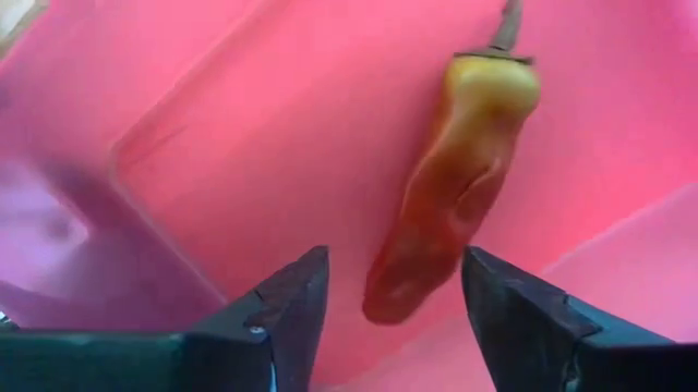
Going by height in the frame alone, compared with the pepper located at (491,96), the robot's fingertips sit lower.
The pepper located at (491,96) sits 2.5 in from the gripper's fingertips.
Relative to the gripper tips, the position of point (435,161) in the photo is higher.
